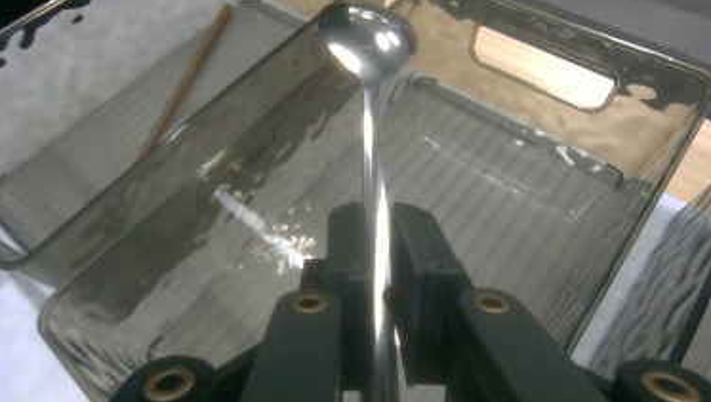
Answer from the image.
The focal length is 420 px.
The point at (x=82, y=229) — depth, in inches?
6.7 inches.
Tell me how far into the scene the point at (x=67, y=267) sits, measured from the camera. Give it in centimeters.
17.4 centimeters.
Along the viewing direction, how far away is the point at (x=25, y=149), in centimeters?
27.8 centimeters.
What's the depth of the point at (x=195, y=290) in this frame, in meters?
0.222 meters.
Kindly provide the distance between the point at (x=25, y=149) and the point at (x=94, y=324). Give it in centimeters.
18.4 centimeters.
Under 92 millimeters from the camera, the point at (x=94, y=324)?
No.
